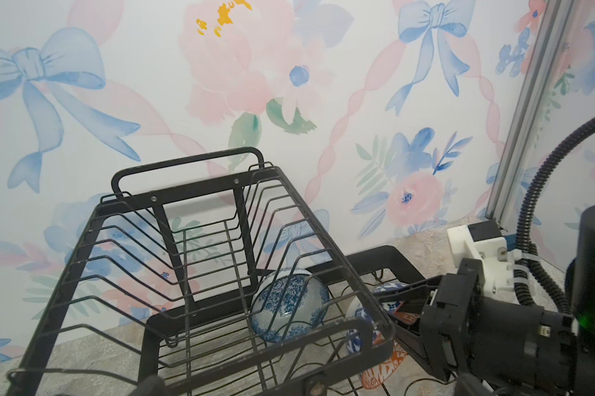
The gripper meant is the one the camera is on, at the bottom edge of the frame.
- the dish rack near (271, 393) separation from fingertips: 63mm.
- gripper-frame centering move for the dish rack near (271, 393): Left: 18mm; down: 49mm.
